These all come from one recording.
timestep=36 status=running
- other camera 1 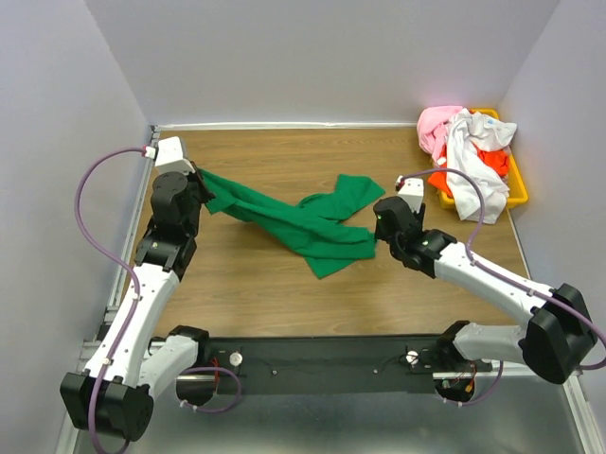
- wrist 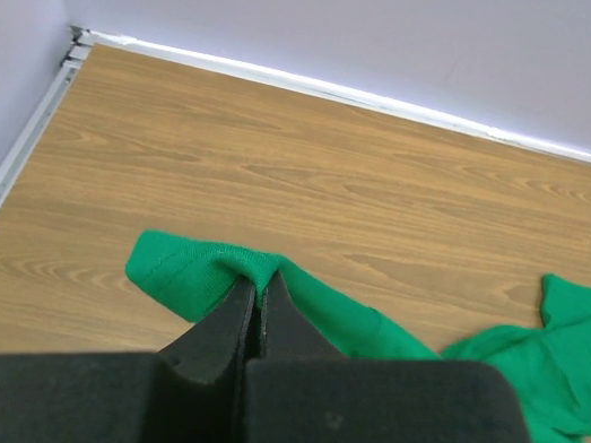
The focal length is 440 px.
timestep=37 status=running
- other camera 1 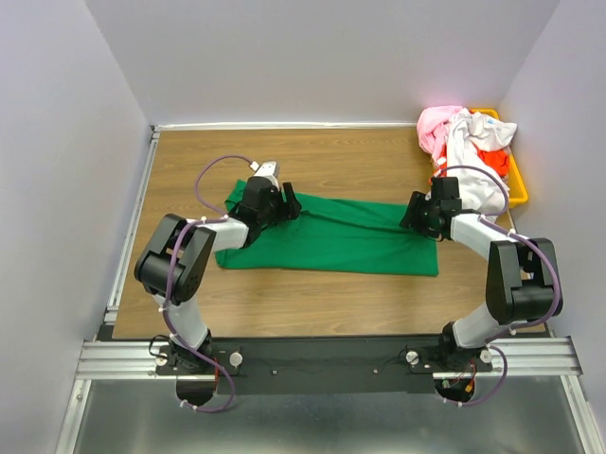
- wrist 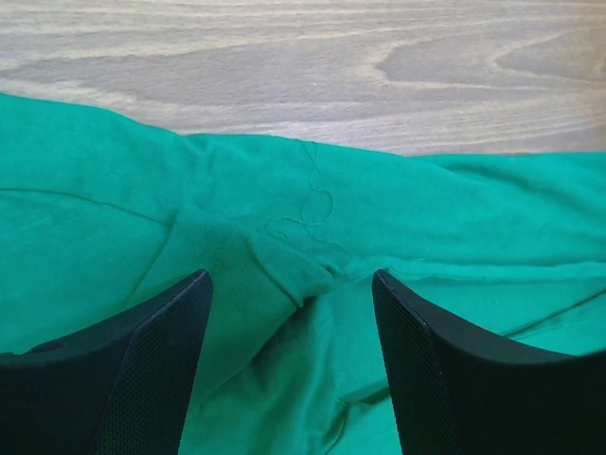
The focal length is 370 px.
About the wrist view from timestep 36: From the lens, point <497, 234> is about 54.7 cm away.
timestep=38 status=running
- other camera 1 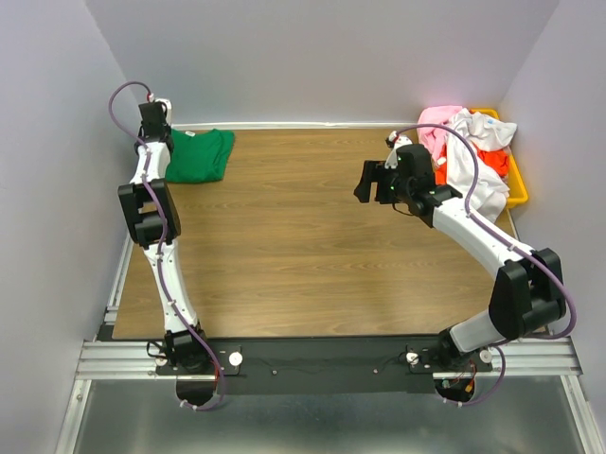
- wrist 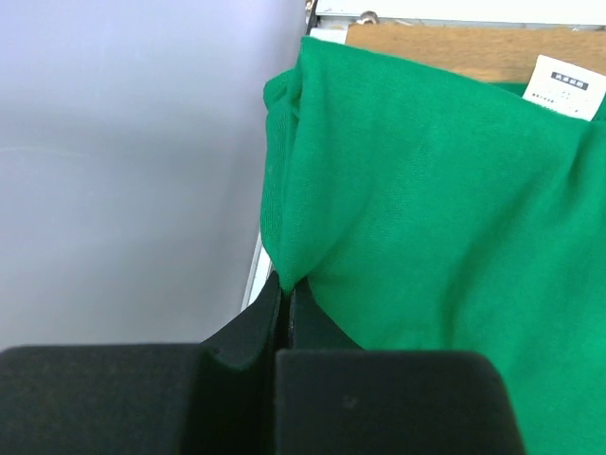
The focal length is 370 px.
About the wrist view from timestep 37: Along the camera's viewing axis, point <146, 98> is 17.0 cm out.
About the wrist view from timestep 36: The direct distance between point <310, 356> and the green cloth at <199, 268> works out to 7.9 cm.
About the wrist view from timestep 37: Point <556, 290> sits 26.6 cm from the camera.
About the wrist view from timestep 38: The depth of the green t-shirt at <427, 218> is 16.0 cm.
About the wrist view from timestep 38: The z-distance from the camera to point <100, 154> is 15.0 cm.
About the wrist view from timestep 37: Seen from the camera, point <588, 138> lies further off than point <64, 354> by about 23.3 cm.
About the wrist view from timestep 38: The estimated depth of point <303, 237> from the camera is 14.2 cm.
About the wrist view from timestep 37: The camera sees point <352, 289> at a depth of 19.8 cm.
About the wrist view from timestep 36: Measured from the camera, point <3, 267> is 40.4 cm away.
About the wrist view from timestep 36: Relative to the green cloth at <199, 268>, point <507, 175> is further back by 45.4 cm.
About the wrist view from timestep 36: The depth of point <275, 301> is 11.1 cm.
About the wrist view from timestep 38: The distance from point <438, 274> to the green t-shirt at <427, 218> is 2.6 cm.
